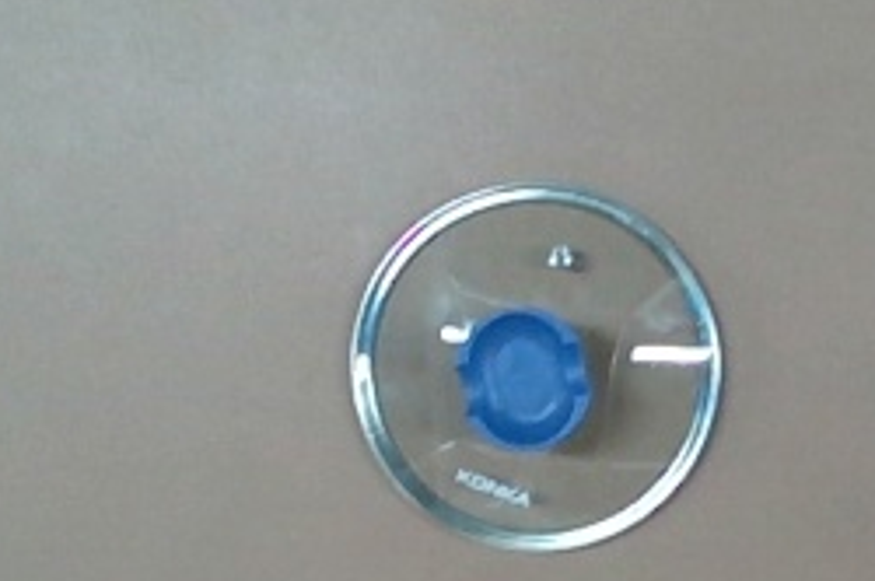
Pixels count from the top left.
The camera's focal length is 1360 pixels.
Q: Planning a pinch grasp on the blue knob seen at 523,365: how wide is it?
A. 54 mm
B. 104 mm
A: A.
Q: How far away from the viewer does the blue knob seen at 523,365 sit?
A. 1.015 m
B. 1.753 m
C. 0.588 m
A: C.
